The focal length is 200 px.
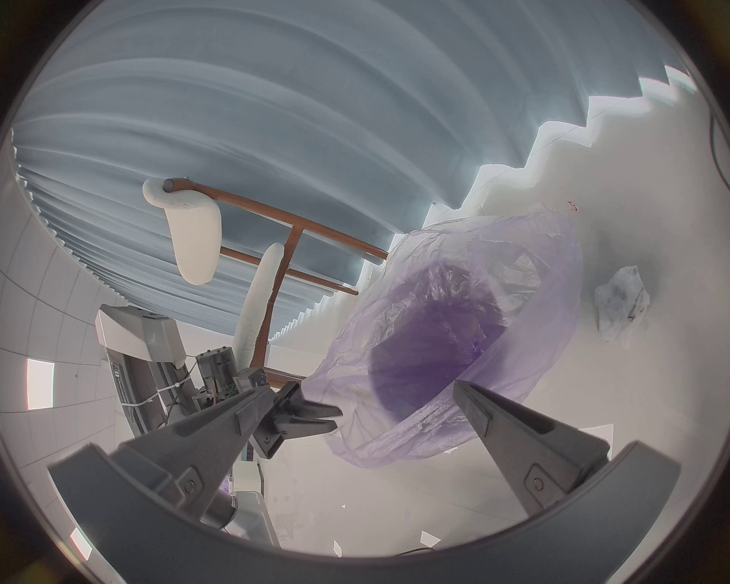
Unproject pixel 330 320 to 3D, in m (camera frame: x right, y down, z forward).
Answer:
(-0.181, 0.158, 1.031)

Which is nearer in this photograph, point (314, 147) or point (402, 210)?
point (314, 147)

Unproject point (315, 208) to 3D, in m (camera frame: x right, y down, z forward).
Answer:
(-0.170, -0.279, 0.633)

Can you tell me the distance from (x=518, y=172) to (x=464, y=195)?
171 mm

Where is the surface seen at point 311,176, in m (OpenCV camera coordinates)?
(-0.142, -0.301, 0.471)

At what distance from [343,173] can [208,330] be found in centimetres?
345.8

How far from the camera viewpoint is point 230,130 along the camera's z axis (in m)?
0.34

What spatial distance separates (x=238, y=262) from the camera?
2.780 ft

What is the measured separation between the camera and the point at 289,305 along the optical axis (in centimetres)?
136.3

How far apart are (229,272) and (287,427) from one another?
102.4 cm

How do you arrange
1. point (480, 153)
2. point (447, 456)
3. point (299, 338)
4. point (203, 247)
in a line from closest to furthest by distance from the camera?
point (447, 456) → point (480, 153) → point (203, 247) → point (299, 338)

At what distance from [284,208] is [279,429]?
24.68 inches

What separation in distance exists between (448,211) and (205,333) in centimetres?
366.4

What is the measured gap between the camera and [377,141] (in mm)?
378

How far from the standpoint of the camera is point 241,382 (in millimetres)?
209

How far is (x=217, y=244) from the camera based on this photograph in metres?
0.56

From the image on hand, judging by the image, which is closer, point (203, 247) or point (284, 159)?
point (284, 159)

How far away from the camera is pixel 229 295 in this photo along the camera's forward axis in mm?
1301

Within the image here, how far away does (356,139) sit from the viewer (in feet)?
1.29

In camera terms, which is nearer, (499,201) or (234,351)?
(234,351)

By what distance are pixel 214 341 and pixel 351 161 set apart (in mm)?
3418

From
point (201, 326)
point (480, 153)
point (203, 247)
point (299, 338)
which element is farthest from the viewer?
point (201, 326)

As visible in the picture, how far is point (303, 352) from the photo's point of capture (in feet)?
4.26
